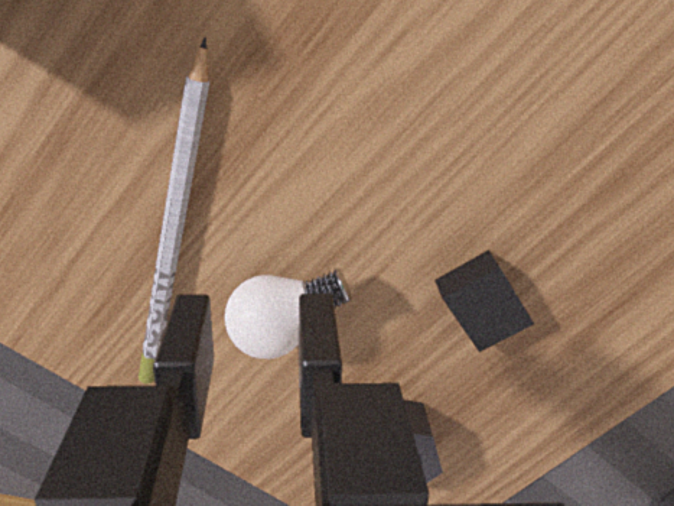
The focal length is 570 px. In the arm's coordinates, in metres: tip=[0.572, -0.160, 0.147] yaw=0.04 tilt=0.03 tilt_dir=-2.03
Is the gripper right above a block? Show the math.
Block: pixel (484, 301)
Spot straight below the gripper: (269, 193)
Error right in the image ≈ 0.081 m
Error up in the image ≈ -0.037 m
Image right, in the arm's axes = (cos(yaw), sin(yaw)) = (cos(0.04), sin(0.04)) = (0.999, 0.040)
Image up, in the arm's axes = (-sin(yaw), cos(yaw)) = (-0.040, 0.999)
Move = error right · image right + error up · image up = 0.081 · (0.999, 0.040) + (-0.037) · (-0.040, 0.999) = (0.082, -0.034) m
New position = tip + move = (0.572, -0.160) + (0.082, -0.034) = (0.654, -0.194) m
Length of the move = √(0.082² + (-0.034)²) = 0.089 m
Lined up (within 0.02 m)? 0.089 ≥ 0.02, so no
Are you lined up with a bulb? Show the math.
Bulb: pixel (274, 311)
Spot straight below the gripper: (269, 193)
Error right in the image ≈ 0.002 m
Error up in the image ≈ -0.033 m
Image right, in the arm's axes = (cos(yaw), sin(yaw)) = (cos(0.04), sin(0.04)) = (0.999, 0.040)
Image up, in the arm's axes = (-sin(yaw), cos(yaw)) = (-0.040, 0.999)
Move = error right · image right + error up · image up = 0.002 · (0.999, 0.040) + (-0.033) · (-0.040, 0.999) = (0.003, -0.033) m
New position = tip + move = (0.572, -0.160) + (0.003, -0.033) = (0.575, -0.193) m
Length of the move = √(0.003² + (-0.033)²) = 0.033 m
Lined up (within 0.02 m)? 0.033 ≥ 0.02, so no
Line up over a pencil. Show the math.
Pencil: pixel (175, 208)
Spot straight below the gripper: (269, 193)
Error right in the image ≈ -0.033 m
Error up in the image ≈ -0.004 m
Image right, in the arm's axes = (cos(yaw), sin(yaw)) = (cos(0.04), sin(0.04)) = (0.999, 0.040)
Image up, in the arm's axes = (-sin(yaw), cos(yaw)) = (-0.040, 0.999)
Move = error right · image right + error up · image up = -0.033 · (0.999, 0.040) + (-0.004) · (-0.040, 0.999) = (-0.033, -0.005) m
New position = tip + move = (0.572, -0.160) + (-0.033, -0.005) = (0.539, -0.165) m
Length of the move = √((-0.033)² + (-0.005)²) = 0.033 m
Lined up to begin with (within 0.02 m)? 0.033 ≥ 0.02, so no
